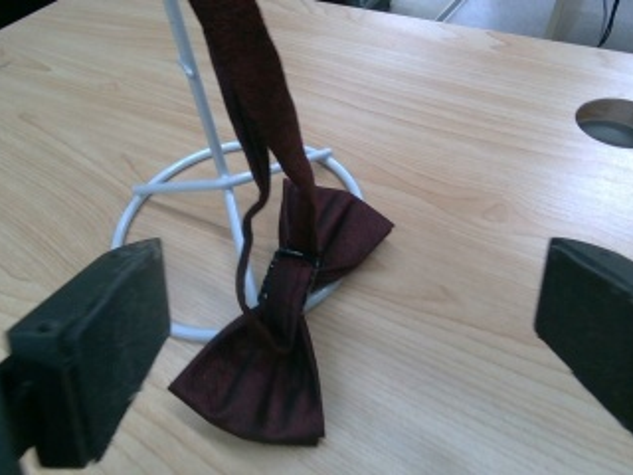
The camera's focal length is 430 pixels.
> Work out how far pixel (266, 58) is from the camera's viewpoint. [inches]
Its depth is about 4 in.
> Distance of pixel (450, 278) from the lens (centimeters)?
20 cm or so.
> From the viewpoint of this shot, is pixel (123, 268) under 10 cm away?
yes
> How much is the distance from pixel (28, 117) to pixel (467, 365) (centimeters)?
They're about 35 cm apart.
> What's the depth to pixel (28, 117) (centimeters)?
Somewhere near 33 cm.
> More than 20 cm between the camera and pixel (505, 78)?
yes
